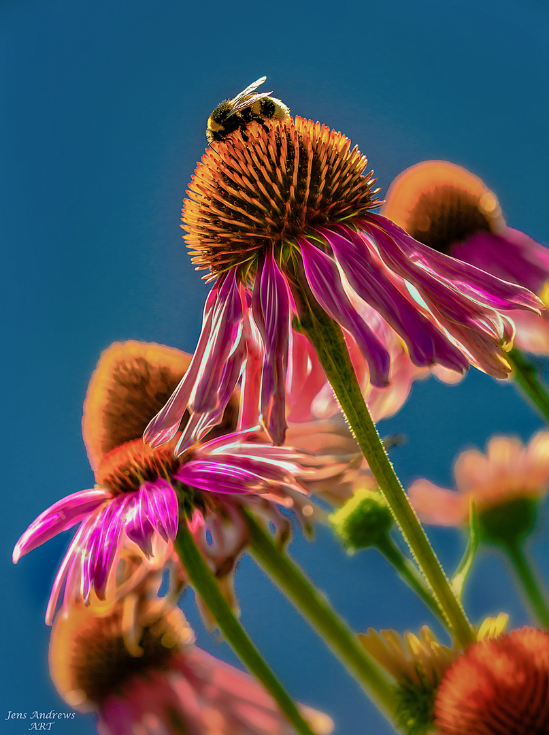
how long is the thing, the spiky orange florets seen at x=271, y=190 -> 3.9 cm.
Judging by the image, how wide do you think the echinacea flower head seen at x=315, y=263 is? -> 7.0 cm.
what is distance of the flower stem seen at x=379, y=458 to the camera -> 16.7 cm.
